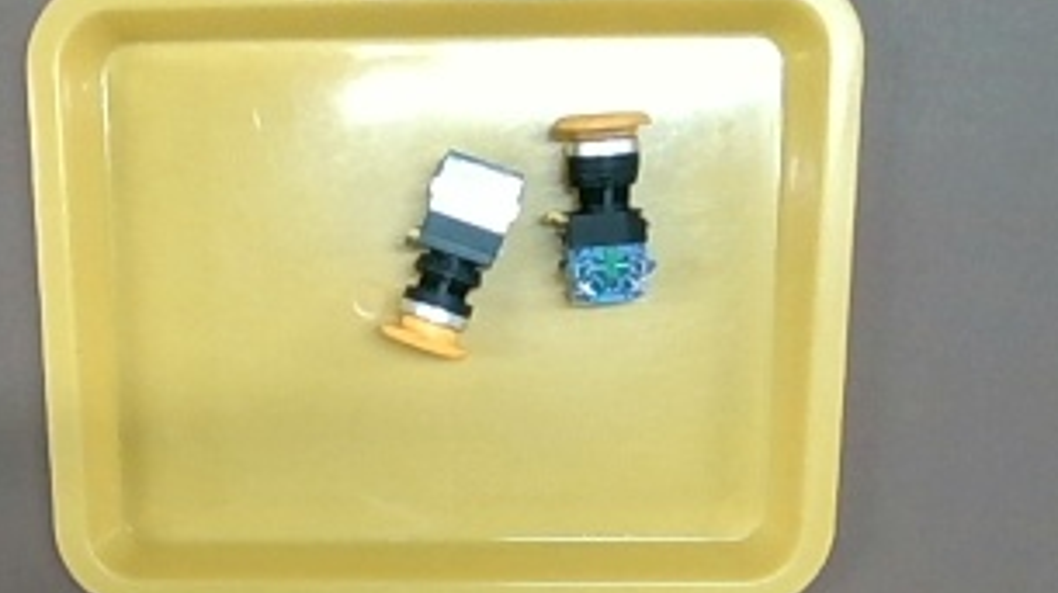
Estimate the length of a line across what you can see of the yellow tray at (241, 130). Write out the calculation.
Actual size ≈ 33.1 cm
Edges: (43, 286), (848, 286)
Size in pixels = 848 - 43 = 805 px
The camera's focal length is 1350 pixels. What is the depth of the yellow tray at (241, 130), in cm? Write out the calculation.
Distance from the camera = focal length × actual size / size in pixels = 1350 × 33.1 / 805 = 55.5 cm
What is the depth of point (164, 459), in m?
0.60
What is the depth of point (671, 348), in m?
0.57
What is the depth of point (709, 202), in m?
0.56
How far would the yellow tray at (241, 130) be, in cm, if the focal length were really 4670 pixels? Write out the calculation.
Distance from the camera = focal length × actual size / size in pixels = 4670 × 33.1 / 805 = 192.0 cm
